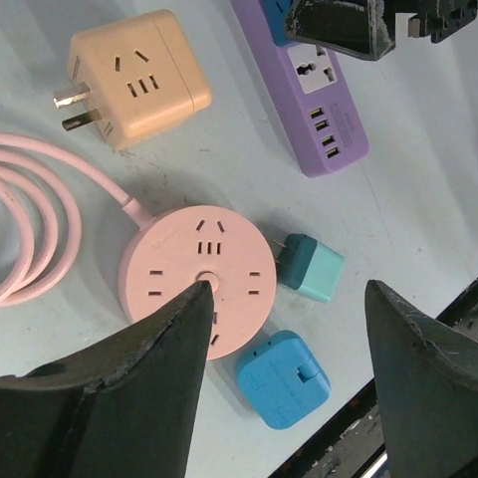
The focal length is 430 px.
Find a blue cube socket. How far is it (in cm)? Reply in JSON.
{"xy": [281, 377], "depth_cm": 31.1}
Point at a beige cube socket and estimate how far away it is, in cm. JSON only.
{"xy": [140, 87], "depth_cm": 22.6}
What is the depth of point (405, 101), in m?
0.402
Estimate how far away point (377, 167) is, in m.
0.386
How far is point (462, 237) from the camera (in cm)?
44.8
